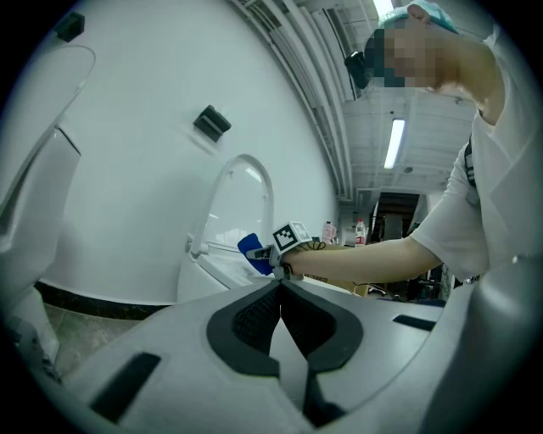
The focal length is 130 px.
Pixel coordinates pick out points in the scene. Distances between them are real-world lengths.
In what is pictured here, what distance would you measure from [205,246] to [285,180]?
3.455ft

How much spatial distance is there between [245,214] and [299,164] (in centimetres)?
120.2

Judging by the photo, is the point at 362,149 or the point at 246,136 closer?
the point at 246,136

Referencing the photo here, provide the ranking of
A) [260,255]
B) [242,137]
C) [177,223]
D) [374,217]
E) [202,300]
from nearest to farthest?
[202,300] < [260,255] < [177,223] < [242,137] < [374,217]

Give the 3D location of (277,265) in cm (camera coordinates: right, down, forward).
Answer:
(0.6, 12.4, 31.7)

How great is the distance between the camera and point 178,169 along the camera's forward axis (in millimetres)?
501

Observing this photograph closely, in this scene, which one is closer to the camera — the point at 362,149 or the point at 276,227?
the point at 276,227

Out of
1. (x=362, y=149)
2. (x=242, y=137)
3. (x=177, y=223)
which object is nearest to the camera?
(x=177, y=223)

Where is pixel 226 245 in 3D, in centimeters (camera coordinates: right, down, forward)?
(-19.9, 11.7, 51.0)

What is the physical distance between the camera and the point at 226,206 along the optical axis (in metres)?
0.528

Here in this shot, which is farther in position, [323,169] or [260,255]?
[323,169]

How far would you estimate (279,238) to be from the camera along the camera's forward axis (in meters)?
0.317

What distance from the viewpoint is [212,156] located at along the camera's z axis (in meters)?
0.636

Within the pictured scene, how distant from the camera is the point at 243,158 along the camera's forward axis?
61.5cm

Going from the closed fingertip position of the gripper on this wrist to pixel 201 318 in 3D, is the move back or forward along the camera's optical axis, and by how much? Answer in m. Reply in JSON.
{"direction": "back", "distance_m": 0.059}

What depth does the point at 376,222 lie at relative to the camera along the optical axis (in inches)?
137.13

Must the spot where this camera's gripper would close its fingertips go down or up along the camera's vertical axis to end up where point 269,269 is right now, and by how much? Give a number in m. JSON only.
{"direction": "down", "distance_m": 0.103}

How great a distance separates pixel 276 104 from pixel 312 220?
167.1 cm

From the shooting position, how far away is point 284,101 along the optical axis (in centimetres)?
114.5

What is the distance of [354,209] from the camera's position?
399.4 cm

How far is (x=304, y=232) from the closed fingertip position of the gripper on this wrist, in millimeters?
229

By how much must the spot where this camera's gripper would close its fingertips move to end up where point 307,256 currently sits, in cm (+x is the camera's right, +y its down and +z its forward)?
(7.0, 3.9, 18.1)

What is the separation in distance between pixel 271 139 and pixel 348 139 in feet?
6.735

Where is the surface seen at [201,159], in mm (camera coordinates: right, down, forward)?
(-383, -302, 587)

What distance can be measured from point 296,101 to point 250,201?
168.5 cm

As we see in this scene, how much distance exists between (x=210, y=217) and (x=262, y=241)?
0.321 meters

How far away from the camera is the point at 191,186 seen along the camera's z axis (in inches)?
22.13
